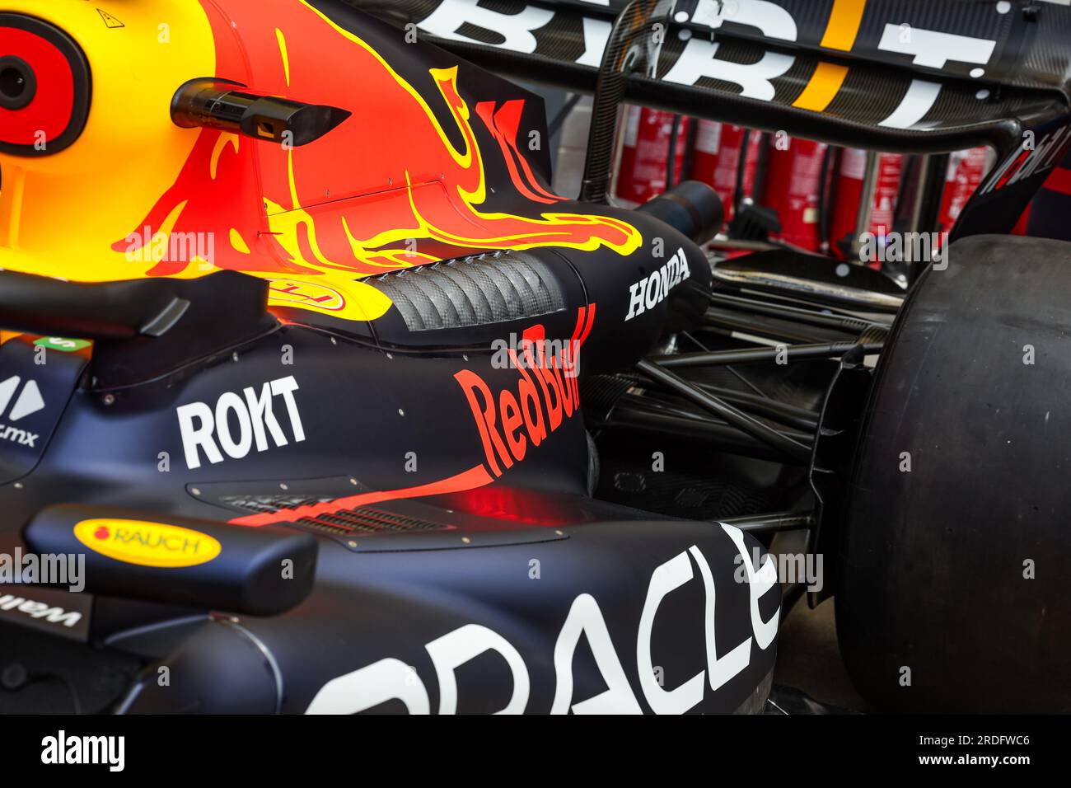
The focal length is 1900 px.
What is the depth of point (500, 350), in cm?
243.2
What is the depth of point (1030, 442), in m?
2.364
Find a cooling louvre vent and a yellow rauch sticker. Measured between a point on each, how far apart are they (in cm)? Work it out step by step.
Cooling louvre vent: at (333, 519), depth ≈ 203.2 cm
Yellow rauch sticker: at (147, 542), depth ≈ 176.0 cm
Gap across the image ≈ 14.4 cm
Depth gap = 203.2 - 176.0 = 27.2 cm
Straight-line distance = sqrt(gap across the image^2 + depth gap^2) = sqrt(14.4^2 + 27.2^2) = 30.8 cm
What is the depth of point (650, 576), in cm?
214.6
